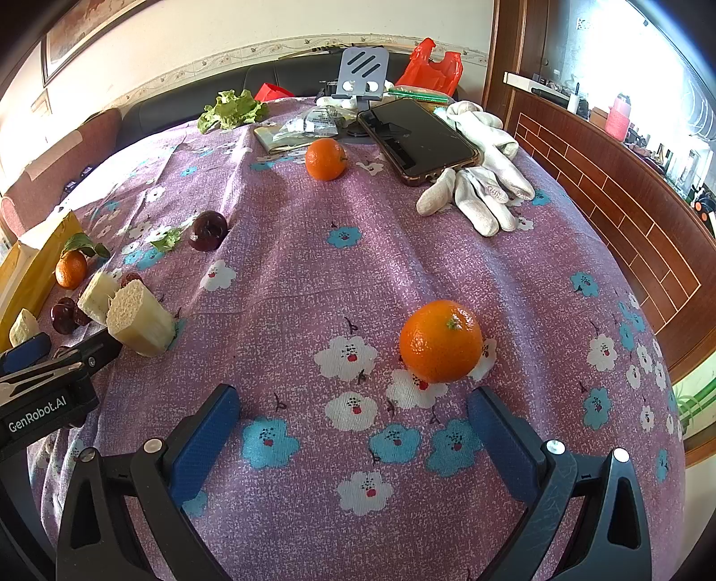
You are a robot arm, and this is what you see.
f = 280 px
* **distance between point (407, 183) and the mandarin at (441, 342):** 6.4in
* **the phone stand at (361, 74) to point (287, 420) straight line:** 13.7in
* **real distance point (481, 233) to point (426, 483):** 6.3in
